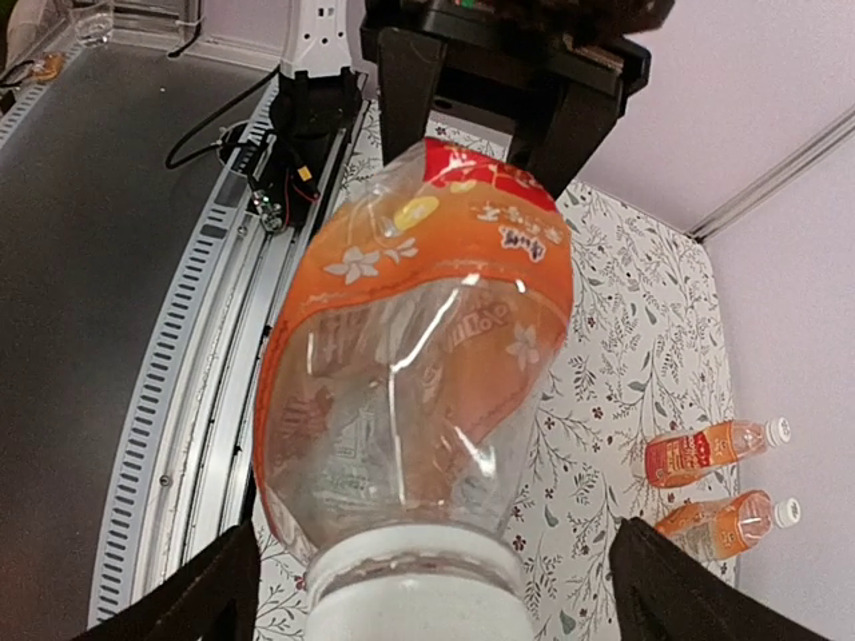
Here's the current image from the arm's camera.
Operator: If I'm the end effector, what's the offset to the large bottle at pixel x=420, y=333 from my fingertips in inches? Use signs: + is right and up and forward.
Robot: [-0.1, 2.1, 0.2]
